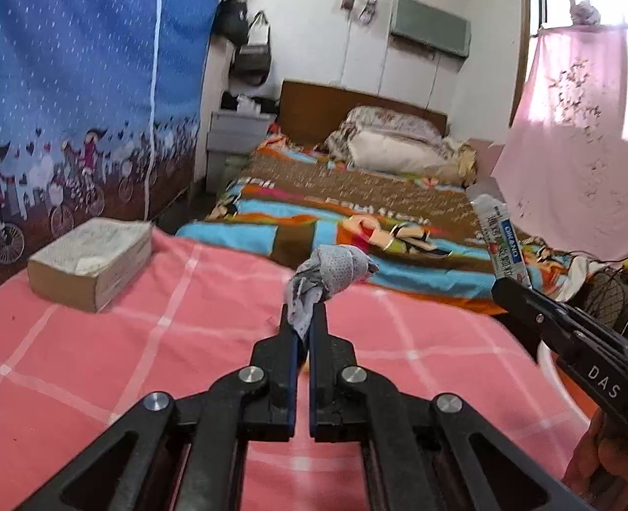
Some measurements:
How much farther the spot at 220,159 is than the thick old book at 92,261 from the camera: 175.9cm.
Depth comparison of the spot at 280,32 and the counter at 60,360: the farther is the spot at 280,32.
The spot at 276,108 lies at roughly 217.4cm from the camera.
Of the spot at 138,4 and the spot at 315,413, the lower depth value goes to the spot at 315,413.
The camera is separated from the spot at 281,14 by 193.8cm.
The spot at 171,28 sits 86.8cm from the camera.
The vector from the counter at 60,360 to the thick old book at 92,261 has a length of 9.6cm.
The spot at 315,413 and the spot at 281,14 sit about 276.5cm from each other.
